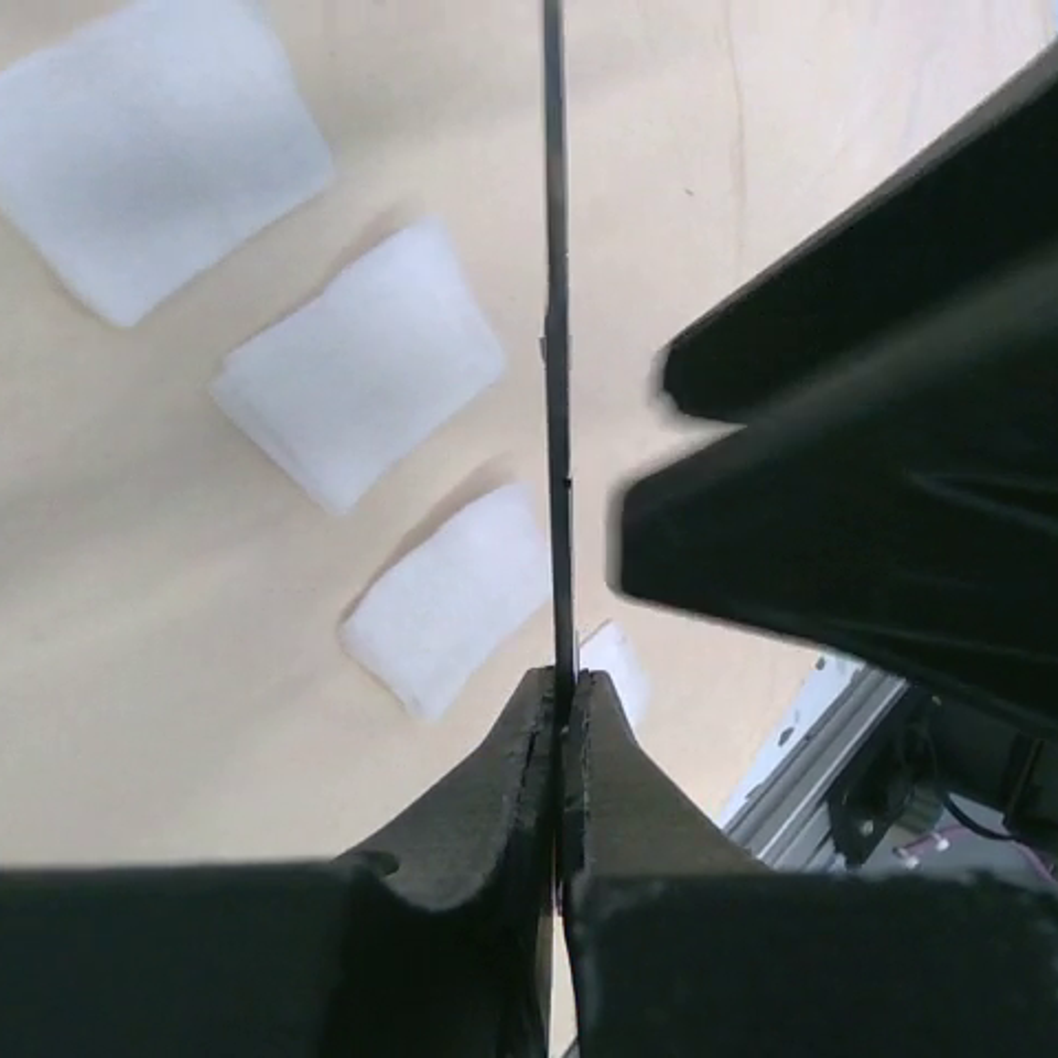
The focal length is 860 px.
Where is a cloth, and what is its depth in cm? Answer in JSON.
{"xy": [148, 142], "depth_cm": 17.9}
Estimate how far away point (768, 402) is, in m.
0.13
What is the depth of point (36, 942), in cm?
3.1
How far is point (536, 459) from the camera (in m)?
0.27
